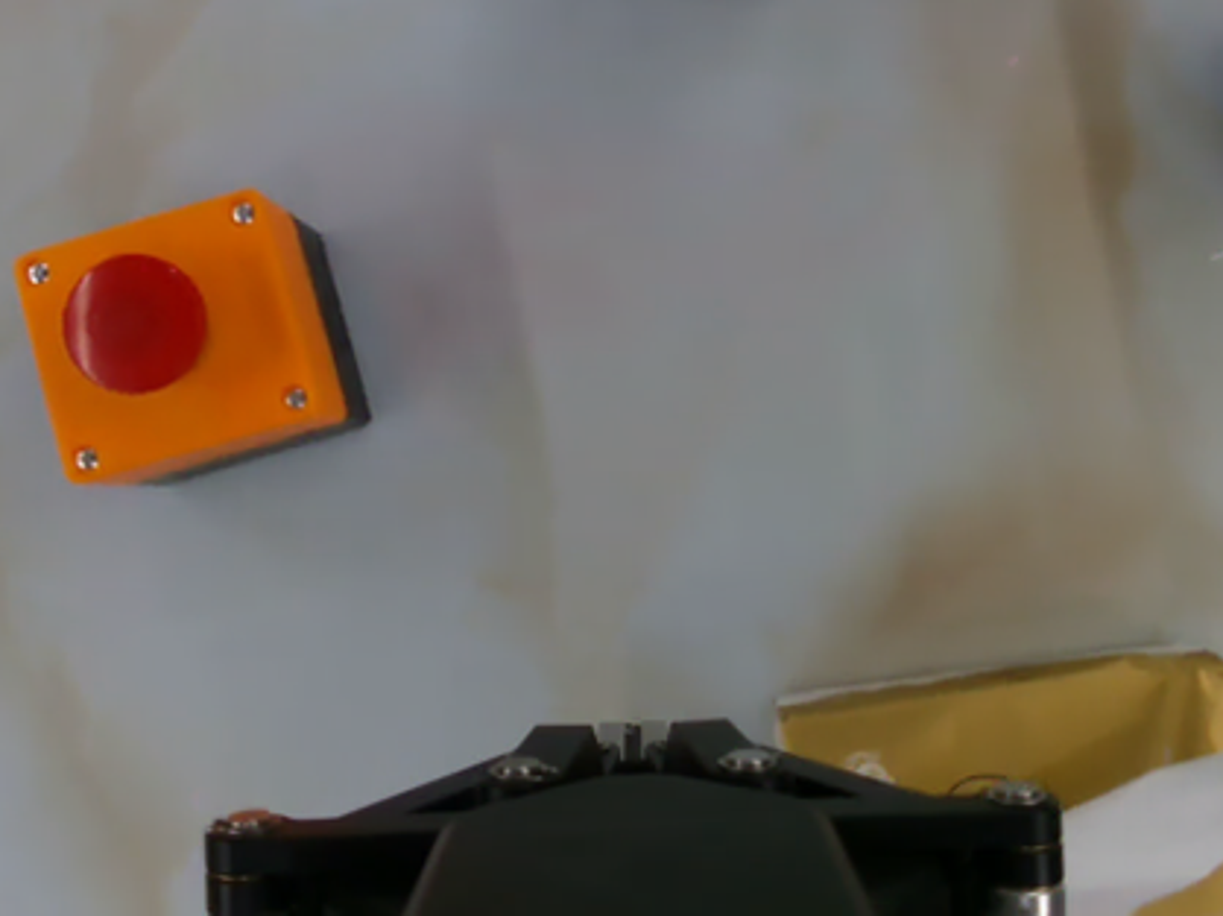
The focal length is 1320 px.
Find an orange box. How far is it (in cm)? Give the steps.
Location: (185, 329)
Opposite edges: (42, 379), (339, 300)
Span in pixels = √((339 − 42)² + (379 − 300)²) = 307 px
Physical span ≈ 9.4 cm
Distance = focal length × physical span / span in pixels = 1320 × 9.4 / 307 = 40.4 cm
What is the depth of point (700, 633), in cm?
44.6
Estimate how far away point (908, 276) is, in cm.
45.2
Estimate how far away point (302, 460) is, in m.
0.458
